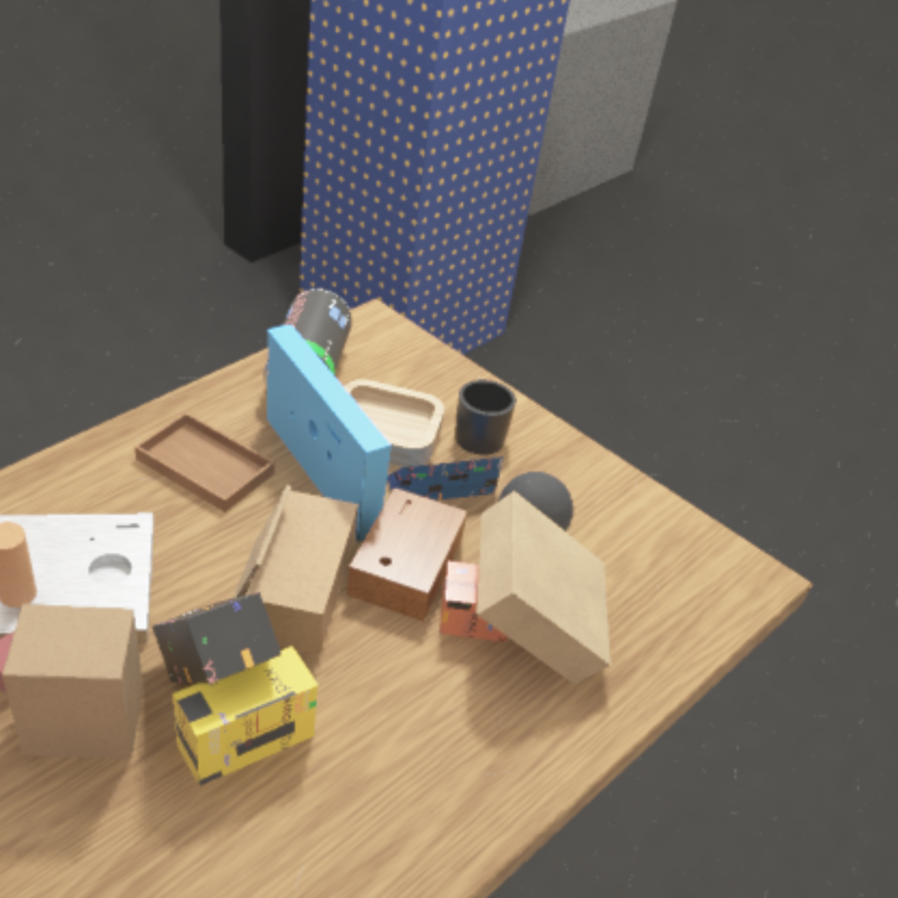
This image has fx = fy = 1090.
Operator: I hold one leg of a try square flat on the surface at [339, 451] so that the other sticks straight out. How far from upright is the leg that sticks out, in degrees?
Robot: 90 deg
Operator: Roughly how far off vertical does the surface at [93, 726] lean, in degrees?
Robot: 0 deg
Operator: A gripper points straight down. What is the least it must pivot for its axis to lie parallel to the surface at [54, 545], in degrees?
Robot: 90 deg
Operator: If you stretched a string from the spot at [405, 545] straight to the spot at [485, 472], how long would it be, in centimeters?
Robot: 13 centimeters
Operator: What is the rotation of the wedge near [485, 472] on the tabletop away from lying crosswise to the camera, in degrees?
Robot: 17 deg
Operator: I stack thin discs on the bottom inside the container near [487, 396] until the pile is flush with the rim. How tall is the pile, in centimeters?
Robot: 4 centimeters
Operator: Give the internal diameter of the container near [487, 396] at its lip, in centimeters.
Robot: 5 centimeters
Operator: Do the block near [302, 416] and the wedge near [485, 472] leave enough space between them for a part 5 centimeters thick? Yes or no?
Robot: No
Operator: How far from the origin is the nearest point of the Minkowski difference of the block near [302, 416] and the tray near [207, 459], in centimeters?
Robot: 3 centimeters
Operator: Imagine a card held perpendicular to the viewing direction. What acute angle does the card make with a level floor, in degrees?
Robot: 50 deg
